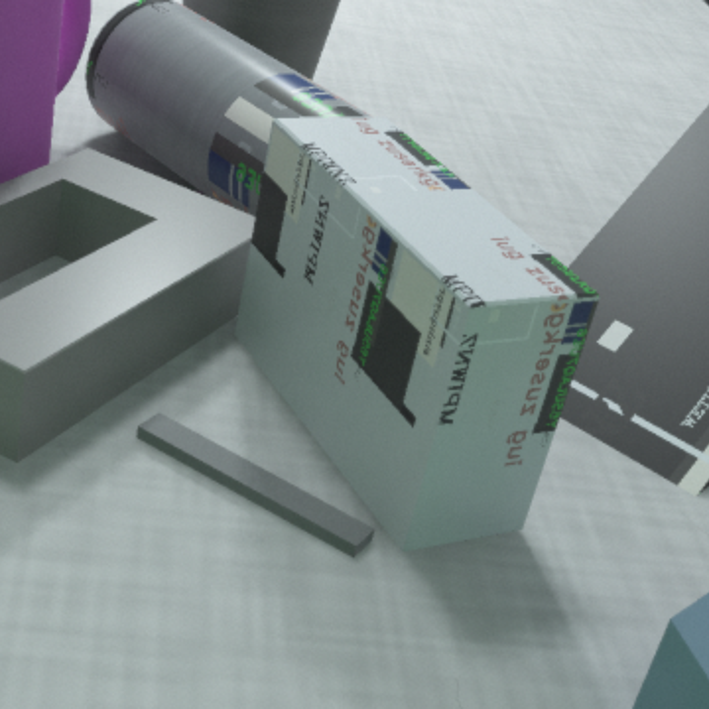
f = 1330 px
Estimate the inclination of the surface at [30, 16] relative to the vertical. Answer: 0 deg
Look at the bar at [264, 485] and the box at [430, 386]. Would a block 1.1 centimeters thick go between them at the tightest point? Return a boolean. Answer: false
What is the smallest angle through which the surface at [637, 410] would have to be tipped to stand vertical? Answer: 56 deg
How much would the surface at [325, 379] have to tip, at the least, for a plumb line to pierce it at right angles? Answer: 90 deg
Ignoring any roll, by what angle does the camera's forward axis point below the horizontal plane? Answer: 30 deg
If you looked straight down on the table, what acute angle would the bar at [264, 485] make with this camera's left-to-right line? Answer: 31 deg
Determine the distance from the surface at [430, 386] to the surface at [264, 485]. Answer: 5.3 centimeters
